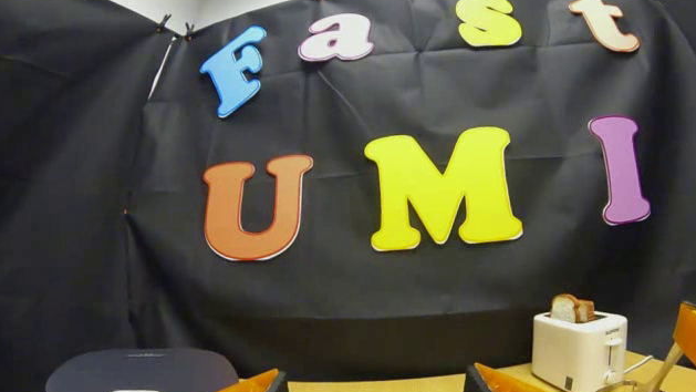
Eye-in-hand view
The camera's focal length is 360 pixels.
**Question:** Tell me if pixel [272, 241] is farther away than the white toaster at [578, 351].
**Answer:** Yes

